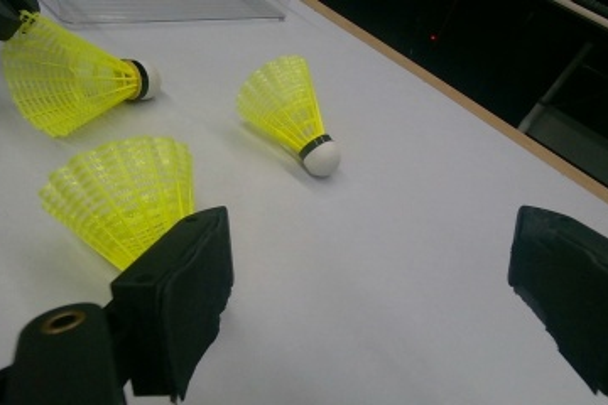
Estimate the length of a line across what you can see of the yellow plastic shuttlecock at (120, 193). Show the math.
Real span ≈ 5.6 cm
Endpoints: (75, 232), (181, 143)
Span in pixels = √((181 − 75)² + (232 − 143)²) = 138 px
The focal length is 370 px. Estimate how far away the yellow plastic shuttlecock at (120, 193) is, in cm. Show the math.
Depth = focal length × real span / span in pixels = 370 × 5.6 / 138 = 15.0 cm
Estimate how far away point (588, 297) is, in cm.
6.9
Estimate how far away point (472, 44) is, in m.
1.740
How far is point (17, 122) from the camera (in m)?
0.215
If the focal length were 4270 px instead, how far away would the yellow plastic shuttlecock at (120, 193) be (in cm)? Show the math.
Depth = focal length × real span / span in pixels = 4270 × 5.6 / 138 = 173.3 cm
